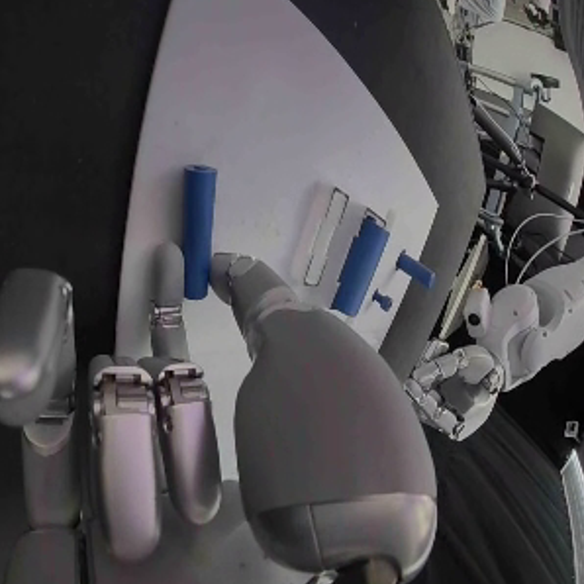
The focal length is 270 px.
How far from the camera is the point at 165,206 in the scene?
106mm

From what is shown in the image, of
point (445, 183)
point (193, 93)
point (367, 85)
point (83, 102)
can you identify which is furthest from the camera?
point (445, 183)

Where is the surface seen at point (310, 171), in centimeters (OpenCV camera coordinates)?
(1.3, -6.0, 16.3)

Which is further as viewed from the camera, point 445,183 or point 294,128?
point 445,183

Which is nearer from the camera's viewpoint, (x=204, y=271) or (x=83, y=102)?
(x=83, y=102)

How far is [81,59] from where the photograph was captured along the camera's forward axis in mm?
62

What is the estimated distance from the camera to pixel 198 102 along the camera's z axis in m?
0.100

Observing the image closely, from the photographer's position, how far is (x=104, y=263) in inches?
3.80

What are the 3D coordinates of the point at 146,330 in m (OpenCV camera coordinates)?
(-0.074, 0.015, 0.120)

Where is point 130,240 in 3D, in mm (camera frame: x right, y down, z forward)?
(-68, -20, 99)

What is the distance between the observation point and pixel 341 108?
0.531 feet

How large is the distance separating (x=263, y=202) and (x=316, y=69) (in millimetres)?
71

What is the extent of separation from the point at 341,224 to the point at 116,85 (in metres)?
0.148

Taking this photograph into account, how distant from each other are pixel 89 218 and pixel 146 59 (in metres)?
0.058

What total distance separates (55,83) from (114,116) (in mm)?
26

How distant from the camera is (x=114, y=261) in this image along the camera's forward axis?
0.327 feet

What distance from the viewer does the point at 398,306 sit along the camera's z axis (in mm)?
389

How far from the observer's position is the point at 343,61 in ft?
0.490

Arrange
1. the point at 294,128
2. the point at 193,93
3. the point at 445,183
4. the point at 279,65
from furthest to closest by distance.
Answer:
the point at 445,183
the point at 294,128
the point at 279,65
the point at 193,93

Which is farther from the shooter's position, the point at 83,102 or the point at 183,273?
the point at 183,273

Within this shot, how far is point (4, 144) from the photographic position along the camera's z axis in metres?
0.051

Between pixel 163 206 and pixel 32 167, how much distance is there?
57 mm

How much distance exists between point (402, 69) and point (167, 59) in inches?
7.88
